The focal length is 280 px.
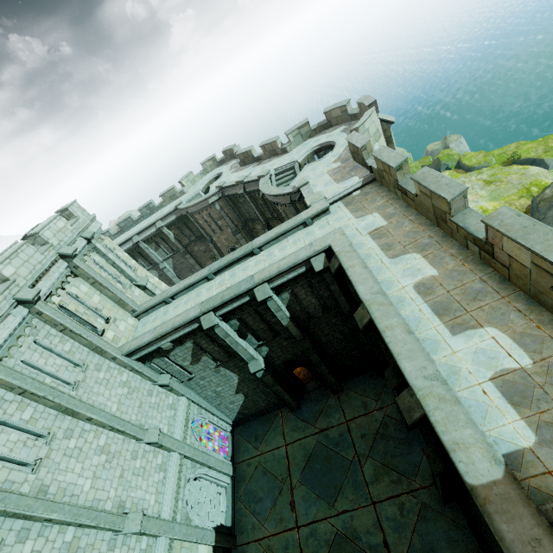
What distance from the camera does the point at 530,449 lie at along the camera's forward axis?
18.0 ft

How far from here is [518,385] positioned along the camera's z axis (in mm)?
6254

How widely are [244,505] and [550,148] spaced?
114 ft

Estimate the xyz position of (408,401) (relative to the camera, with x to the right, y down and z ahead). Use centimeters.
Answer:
(335, 317, 703)

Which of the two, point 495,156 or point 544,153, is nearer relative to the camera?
point 544,153

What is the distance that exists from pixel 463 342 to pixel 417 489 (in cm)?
1044

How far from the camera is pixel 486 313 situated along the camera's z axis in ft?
25.0

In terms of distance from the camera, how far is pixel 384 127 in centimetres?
1894

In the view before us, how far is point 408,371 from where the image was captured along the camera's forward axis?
7.02 meters

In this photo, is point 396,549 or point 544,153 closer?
point 396,549

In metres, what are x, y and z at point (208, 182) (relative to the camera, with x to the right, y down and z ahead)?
(-8.36, -11.56, 34.09)

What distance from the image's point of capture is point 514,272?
7.47 m

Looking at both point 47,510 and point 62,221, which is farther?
point 62,221

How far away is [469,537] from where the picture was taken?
1149cm

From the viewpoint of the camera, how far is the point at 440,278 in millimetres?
9062

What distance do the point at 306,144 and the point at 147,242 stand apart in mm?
22304

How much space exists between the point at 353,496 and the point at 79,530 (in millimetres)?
12158

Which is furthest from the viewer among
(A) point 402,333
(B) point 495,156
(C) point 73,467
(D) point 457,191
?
(B) point 495,156

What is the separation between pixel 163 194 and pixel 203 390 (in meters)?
25.8

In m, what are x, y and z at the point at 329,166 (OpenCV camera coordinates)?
(3.59, -7.45, 18.70)

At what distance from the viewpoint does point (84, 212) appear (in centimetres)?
1794

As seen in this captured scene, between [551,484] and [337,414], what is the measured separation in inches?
528

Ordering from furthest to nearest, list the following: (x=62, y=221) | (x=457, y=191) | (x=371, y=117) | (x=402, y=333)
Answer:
(x=371, y=117) → (x=62, y=221) → (x=457, y=191) → (x=402, y=333)
